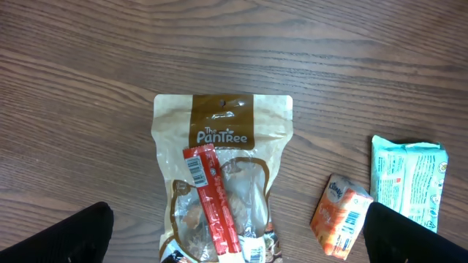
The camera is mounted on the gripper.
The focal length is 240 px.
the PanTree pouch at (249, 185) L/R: Right
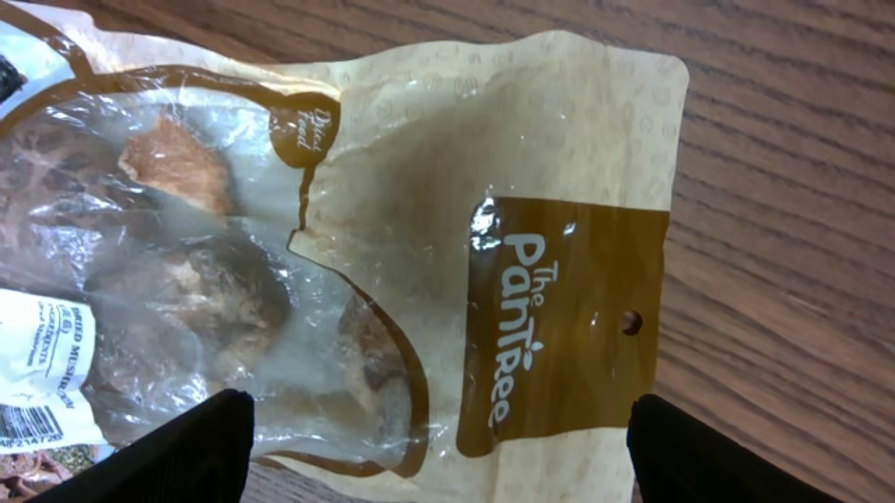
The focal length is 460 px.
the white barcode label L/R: Left
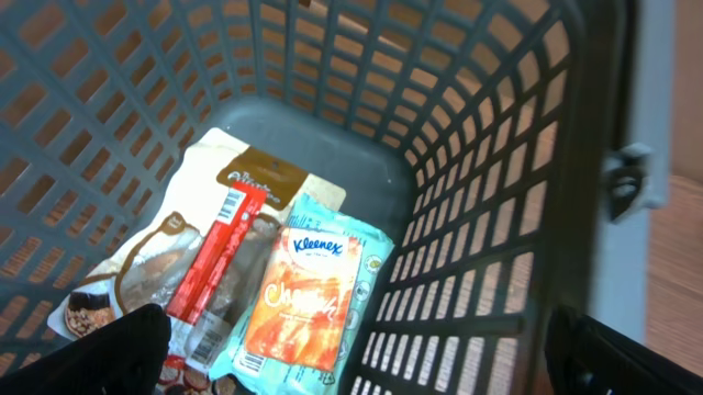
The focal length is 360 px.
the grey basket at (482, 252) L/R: Right
